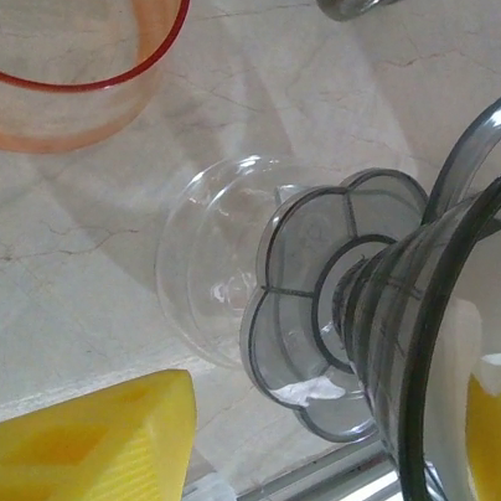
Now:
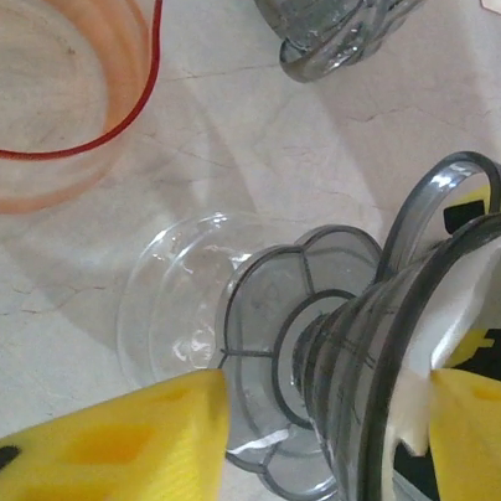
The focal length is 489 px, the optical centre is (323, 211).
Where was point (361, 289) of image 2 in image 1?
[404, 234]
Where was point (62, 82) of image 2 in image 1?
[93, 19]
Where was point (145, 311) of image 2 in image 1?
[179, 256]
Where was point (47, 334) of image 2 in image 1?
[84, 274]
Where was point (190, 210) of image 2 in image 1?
[225, 153]
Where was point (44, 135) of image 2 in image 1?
[75, 74]
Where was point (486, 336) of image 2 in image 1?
moved
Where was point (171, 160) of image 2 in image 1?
[204, 103]
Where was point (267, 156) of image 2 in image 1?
[301, 101]
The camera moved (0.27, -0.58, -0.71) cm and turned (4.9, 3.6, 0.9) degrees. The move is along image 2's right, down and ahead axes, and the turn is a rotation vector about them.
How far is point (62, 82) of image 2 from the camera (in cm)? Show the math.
In image 1: (93, 19)
Lens distortion: small
With the camera's turn undone = (93, 19) rotated by (-4.9, -3.6, -0.9) degrees = (59, 64)
Disparity in y = 64 - 82 = -18 px
Pixels from centre = 64 - 211 = -147 px
Depth = (focal length · move down - pixels from centre · move ahead) / disparity = (489 · (-0.58) - (-147) · (-0.71)) / (-18) = (-283.62 - 104.37) / (-18) = -387.99 / (-18) = 21.6 cm
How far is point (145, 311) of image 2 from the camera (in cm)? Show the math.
In image 1: (179, 256)
Lens distortion: small
With the camera's turn undone = (179, 256) rotated by (-4.9, -3.6, -0.9) degrees = (144, 303)
Disparity in y = 303 - 311 = -8 px, too small to triangulate
Depth ≈ 23.5 cm
